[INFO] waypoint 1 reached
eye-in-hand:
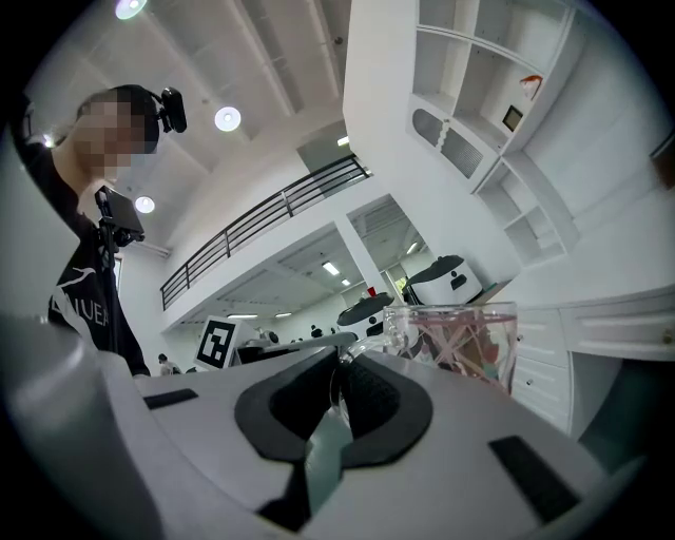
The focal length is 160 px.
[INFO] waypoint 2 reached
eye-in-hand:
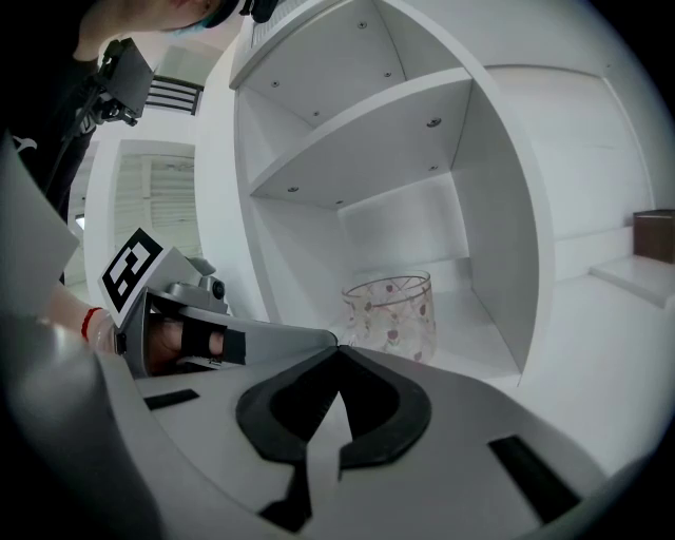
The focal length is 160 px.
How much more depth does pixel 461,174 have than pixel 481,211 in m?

approximately 0.03 m

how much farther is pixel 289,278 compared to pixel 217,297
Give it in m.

approximately 0.10 m

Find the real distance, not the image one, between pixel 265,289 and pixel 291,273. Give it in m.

approximately 0.05 m

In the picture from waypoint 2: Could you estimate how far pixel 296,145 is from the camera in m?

approximately 0.13 m

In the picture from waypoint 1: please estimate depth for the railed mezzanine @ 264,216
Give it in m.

approximately 2.79 m

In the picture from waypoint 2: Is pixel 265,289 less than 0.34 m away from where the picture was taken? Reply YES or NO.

YES

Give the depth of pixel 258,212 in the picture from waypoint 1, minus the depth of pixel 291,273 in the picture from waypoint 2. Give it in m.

2.59 m

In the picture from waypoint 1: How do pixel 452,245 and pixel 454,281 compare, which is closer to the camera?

pixel 454,281

